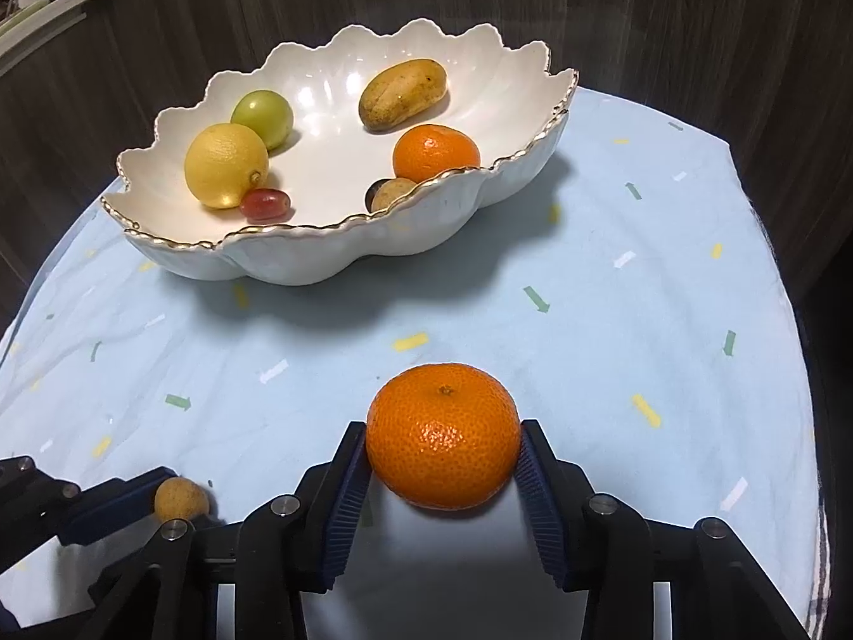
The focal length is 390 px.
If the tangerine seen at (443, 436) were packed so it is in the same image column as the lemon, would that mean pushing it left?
yes
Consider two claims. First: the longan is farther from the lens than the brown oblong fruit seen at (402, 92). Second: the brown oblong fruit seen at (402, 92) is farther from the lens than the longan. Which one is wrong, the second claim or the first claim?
the first claim
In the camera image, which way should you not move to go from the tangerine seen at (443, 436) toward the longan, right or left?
right
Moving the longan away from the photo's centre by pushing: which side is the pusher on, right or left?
right
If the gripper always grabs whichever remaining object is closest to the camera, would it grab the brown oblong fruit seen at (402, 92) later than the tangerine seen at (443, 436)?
yes
